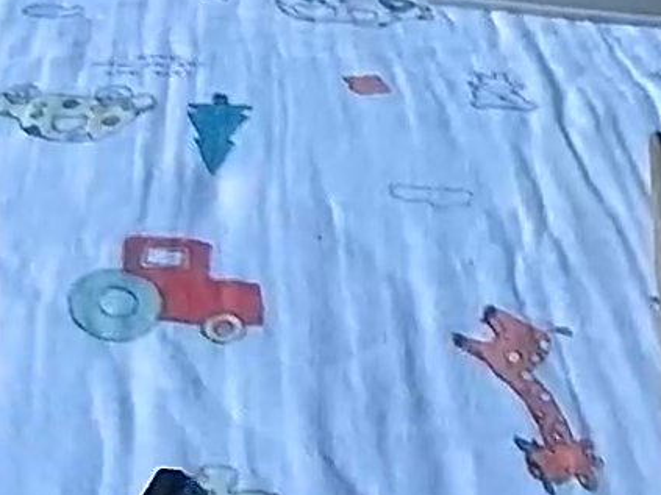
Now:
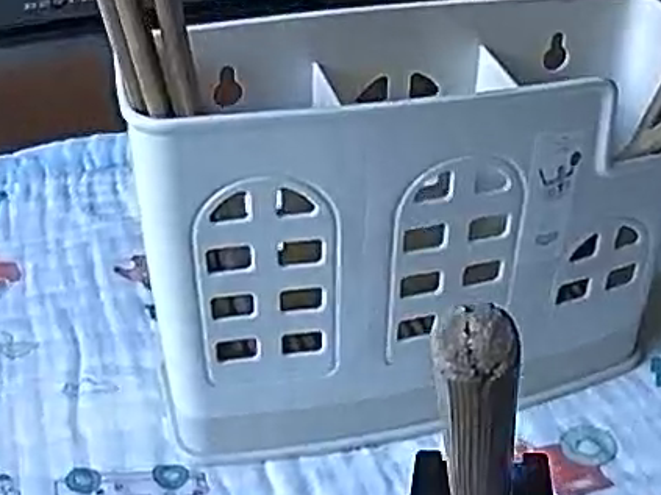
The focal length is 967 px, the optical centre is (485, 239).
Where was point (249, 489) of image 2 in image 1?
[474, 25]
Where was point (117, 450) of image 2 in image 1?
out of view
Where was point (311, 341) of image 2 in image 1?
out of view
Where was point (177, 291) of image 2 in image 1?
out of view
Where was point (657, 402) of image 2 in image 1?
out of view
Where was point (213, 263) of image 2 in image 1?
out of view
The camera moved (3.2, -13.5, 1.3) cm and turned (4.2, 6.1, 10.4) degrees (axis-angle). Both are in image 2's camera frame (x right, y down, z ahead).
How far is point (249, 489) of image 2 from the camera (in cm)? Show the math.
In image 1: (474, 25)
Lens distortion: too large to triangulate
Depth ≈ 32.8 cm
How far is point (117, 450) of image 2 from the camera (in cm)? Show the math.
In image 1: out of view, so can't triangulate
Depth ≈ 33.1 cm
